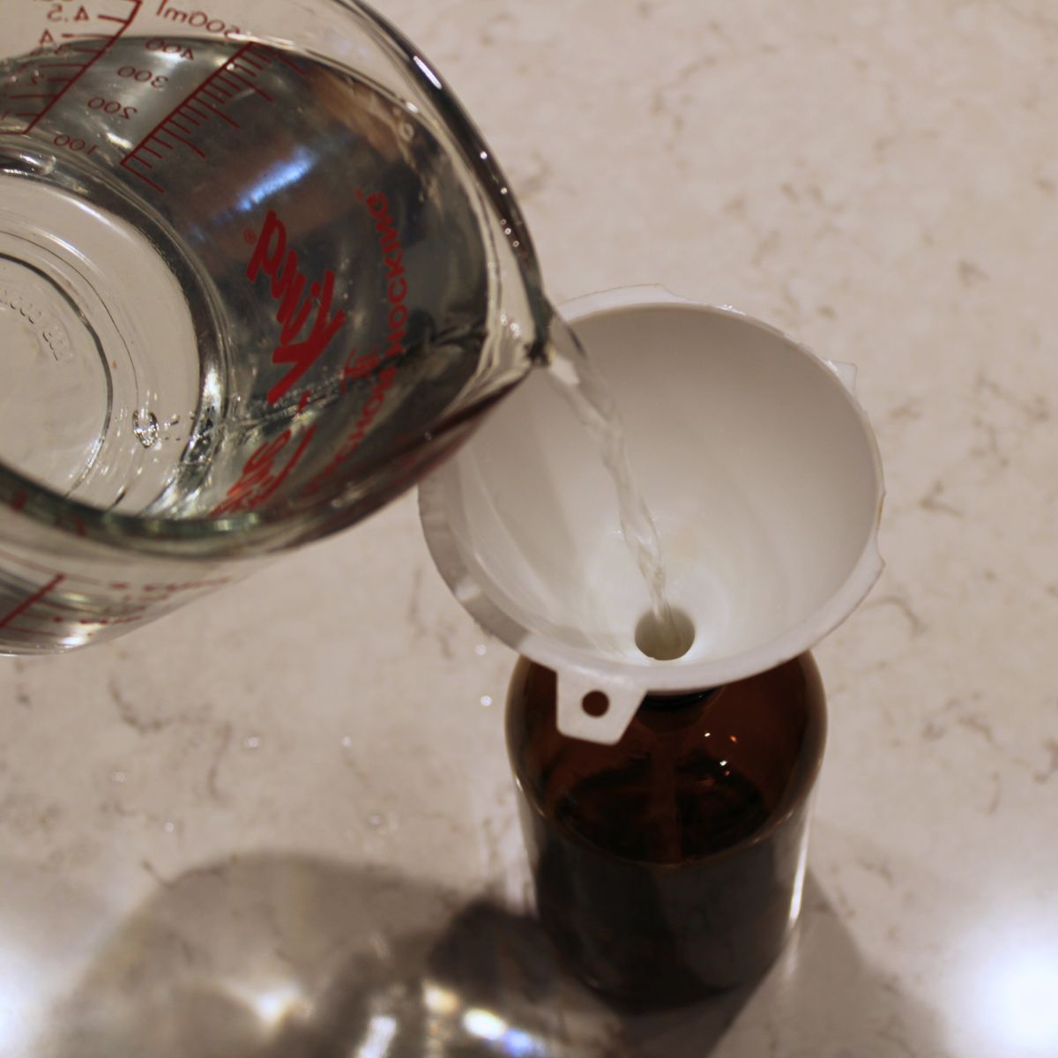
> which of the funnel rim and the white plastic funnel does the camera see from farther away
The white plastic funnel.
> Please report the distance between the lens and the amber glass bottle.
About 50.8 centimetres.
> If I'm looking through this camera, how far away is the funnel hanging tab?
About 42.9 centimetres.
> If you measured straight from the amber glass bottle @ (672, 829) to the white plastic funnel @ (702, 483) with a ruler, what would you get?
About 8.5 centimetres.
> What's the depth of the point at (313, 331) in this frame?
About 47.0 centimetres.
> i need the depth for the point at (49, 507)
About 39.2 centimetres.
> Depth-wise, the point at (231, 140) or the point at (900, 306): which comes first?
The point at (231, 140).
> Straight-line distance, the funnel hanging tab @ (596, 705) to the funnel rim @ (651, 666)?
About 1.4 centimetres.
